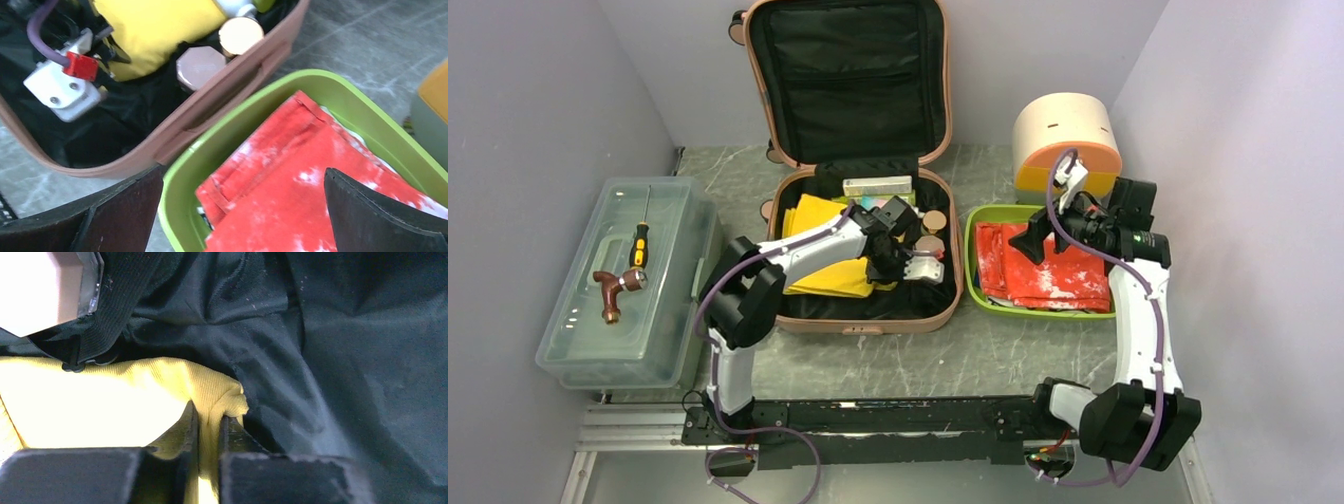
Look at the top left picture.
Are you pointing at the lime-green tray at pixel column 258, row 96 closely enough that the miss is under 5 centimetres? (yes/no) No
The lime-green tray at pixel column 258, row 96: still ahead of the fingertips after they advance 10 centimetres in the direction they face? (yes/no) Yes
